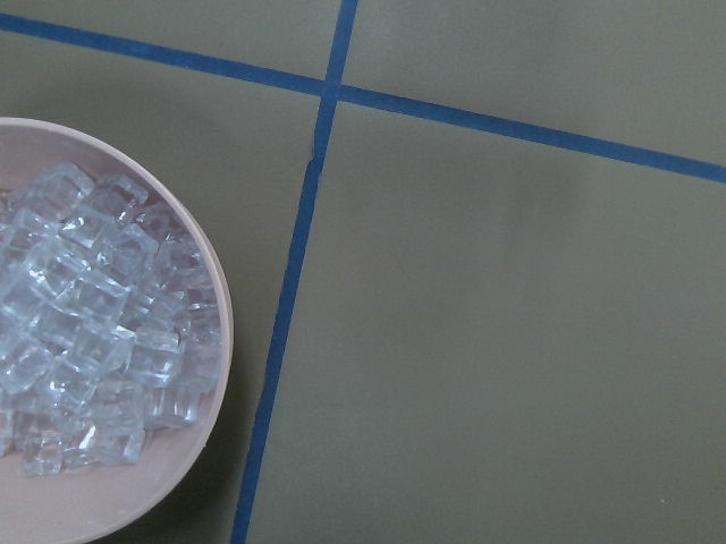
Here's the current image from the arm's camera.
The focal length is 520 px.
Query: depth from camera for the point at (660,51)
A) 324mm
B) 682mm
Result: A
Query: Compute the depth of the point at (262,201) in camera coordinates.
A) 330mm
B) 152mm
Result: A
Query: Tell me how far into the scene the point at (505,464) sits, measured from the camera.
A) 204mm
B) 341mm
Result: B
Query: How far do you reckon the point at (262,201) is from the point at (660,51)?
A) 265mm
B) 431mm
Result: A
